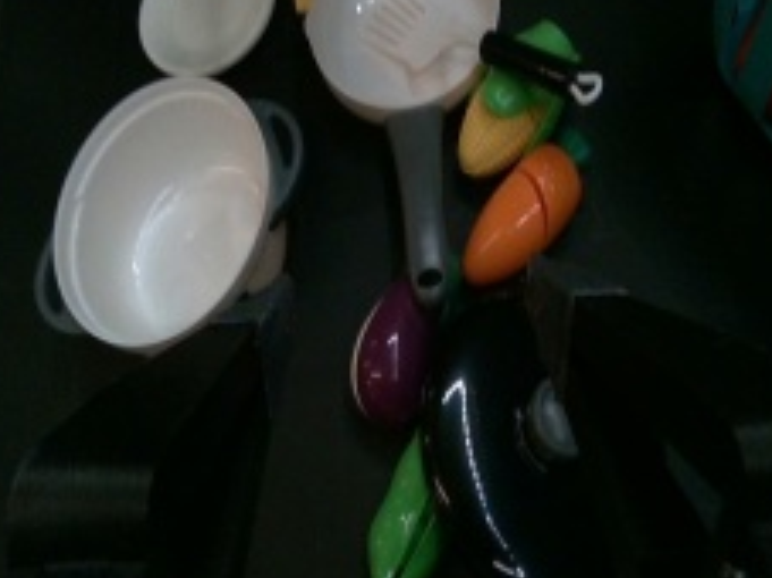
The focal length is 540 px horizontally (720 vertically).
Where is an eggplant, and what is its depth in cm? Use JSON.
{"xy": [396, 355], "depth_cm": 26.3}
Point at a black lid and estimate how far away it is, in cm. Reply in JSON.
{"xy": [522, 457], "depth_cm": 23.0}
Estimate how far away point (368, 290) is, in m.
0.31
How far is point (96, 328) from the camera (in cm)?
25.7
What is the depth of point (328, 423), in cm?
28.5
